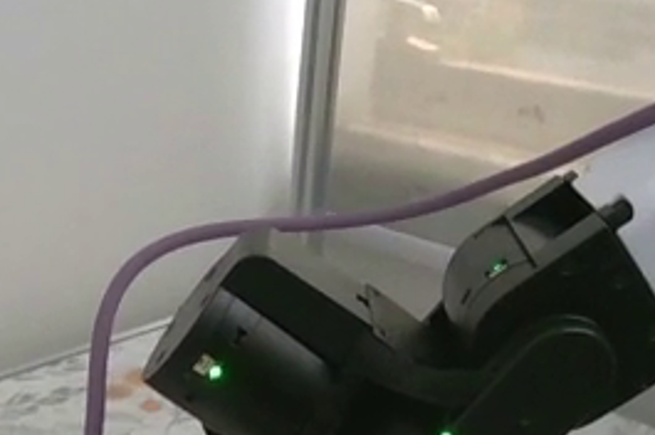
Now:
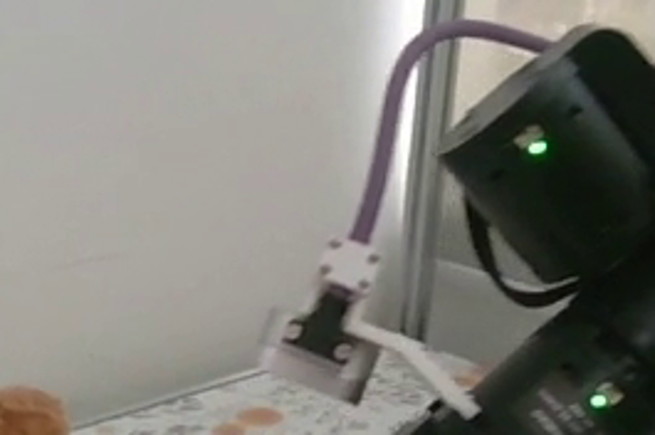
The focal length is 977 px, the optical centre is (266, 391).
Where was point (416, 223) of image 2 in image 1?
[305, 170]
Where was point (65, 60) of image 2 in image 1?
out of view
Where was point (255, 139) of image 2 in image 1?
[137, 88]
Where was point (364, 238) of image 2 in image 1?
moved
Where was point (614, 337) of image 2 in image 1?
moved
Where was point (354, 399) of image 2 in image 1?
moved
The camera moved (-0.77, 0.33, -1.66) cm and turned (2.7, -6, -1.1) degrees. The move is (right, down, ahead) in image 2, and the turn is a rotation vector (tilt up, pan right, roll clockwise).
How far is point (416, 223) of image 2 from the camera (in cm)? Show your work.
In image 1: (305, 170)
Lens distortion: small
Without the rotation = (305, 170) rotated by (-2.7, 6, 1.1) degrees = (411, 218)
Shift in x = 411 − 416 = -5 px, too small to triangulate
Depth ≈ 107.4 cm
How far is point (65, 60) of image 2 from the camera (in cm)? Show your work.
In image 1: out of view, so can't triangulate
Depth ≈ 77.0 cm
